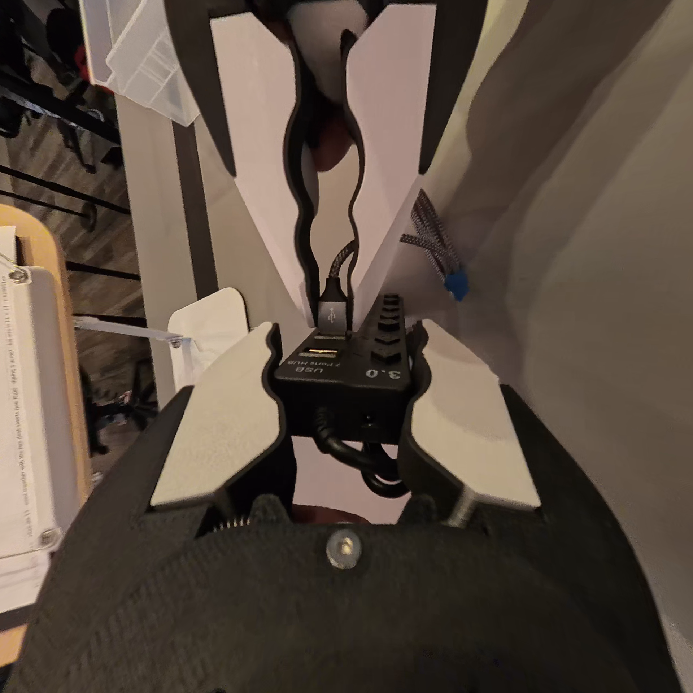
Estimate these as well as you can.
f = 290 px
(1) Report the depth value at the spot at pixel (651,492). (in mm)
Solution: 176
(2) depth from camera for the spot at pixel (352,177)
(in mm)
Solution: 273
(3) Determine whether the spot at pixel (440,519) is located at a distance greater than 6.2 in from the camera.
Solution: No.
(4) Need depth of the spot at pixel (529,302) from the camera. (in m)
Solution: 0.205
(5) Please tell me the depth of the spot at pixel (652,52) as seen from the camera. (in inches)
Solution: 6.7
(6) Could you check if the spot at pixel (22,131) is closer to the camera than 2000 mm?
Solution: No.
